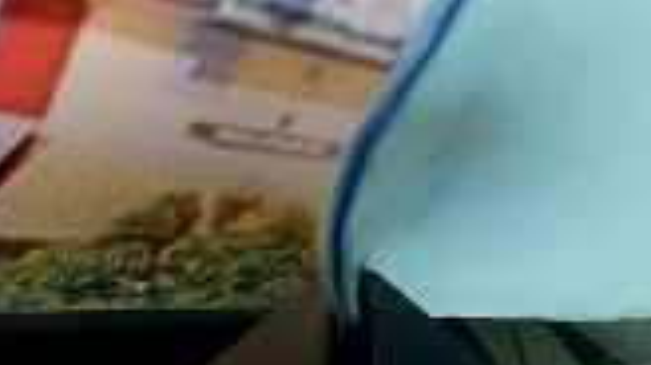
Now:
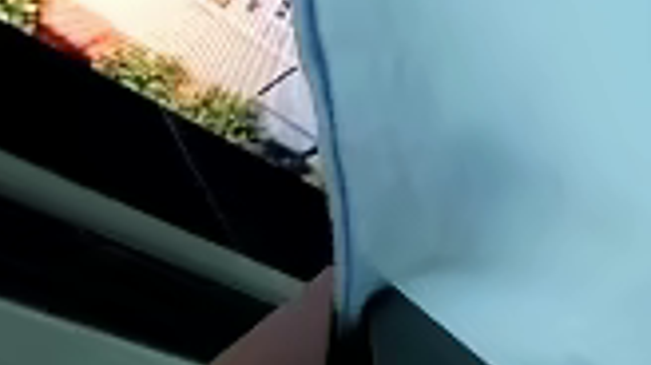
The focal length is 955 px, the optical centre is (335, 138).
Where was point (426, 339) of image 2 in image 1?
on the gripper
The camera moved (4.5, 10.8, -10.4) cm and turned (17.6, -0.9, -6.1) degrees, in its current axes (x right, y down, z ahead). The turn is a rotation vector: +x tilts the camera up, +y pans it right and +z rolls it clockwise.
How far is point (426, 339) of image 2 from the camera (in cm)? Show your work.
In image 1: it moves with the camera, so can't triangulate
Depth ≈ 13.8 cm
